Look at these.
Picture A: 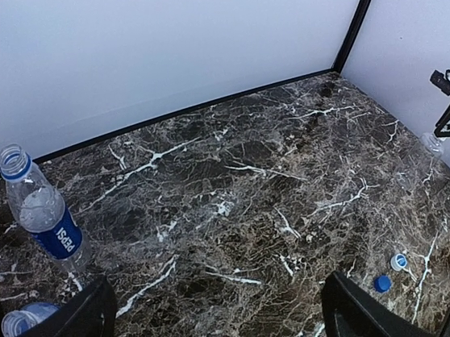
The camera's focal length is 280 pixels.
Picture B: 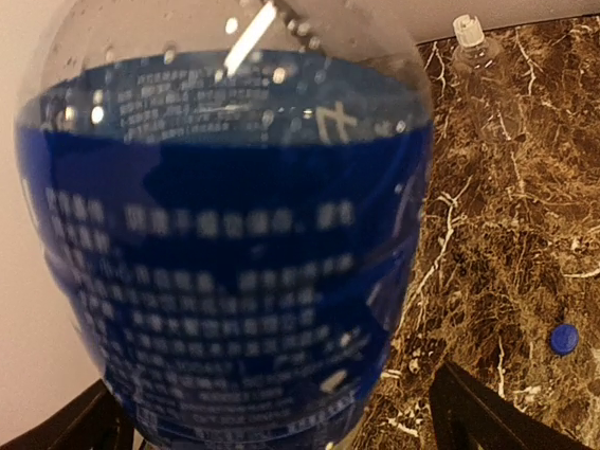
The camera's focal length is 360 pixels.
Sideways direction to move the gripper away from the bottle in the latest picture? Left.
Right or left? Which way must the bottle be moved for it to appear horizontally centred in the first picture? Right.
